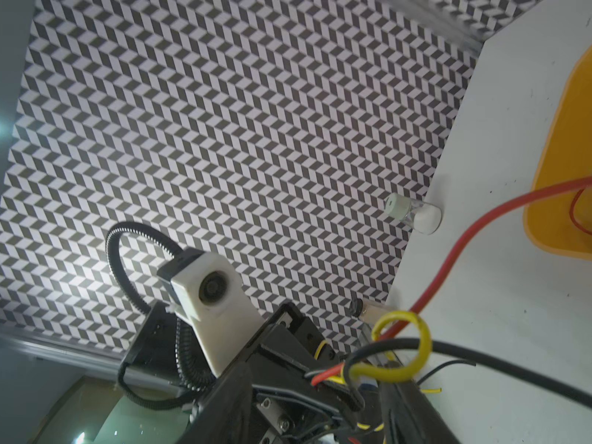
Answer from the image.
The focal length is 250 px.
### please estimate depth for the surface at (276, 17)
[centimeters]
about 60.5 cm

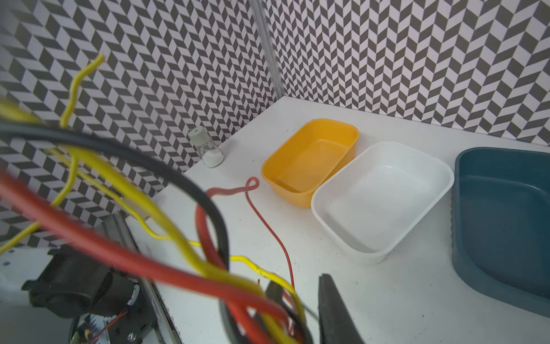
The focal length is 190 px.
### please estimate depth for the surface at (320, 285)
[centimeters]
about 8.4 cm

